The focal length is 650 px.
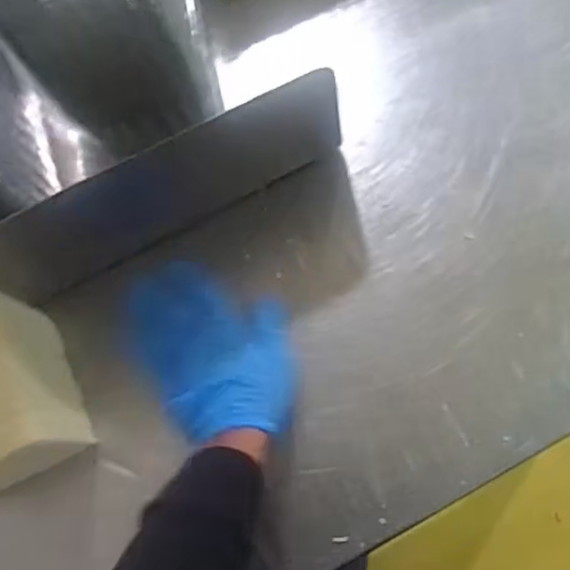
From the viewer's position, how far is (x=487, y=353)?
1.773ft

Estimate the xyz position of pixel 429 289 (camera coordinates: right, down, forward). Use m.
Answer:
(0.129, 0.004, 0.564)

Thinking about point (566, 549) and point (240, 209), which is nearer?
point (240, 209)

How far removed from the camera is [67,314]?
572 mm

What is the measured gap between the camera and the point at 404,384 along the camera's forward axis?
1.796 feet

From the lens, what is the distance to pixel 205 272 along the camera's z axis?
0.579 metres

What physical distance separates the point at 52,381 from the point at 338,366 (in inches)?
8.97

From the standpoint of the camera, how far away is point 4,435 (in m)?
0.487

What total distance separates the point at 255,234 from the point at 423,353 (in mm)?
183

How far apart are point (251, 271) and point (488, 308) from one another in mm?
211

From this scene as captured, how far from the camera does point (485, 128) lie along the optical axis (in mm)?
594

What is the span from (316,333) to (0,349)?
0.237m

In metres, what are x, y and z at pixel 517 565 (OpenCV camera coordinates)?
(0.451, 0.544, 1.216)

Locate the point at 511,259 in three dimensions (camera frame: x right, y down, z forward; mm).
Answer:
(204, -23, 560)

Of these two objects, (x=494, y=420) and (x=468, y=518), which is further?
(x=468, y=518)

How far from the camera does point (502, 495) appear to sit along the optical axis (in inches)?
48.69

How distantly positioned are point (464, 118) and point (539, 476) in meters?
0.908

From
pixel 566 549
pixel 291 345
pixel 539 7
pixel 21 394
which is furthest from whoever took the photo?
pixel 566 549

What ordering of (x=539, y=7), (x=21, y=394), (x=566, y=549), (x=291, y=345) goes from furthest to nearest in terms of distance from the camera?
(x=566, y=549) → (x=539, y=7) → (x=291, y=345) → (x=21, y=394)

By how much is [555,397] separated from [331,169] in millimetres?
284

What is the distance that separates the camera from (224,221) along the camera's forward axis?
0.597 m

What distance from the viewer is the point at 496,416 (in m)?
0.525

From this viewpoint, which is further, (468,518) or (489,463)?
(468,518)
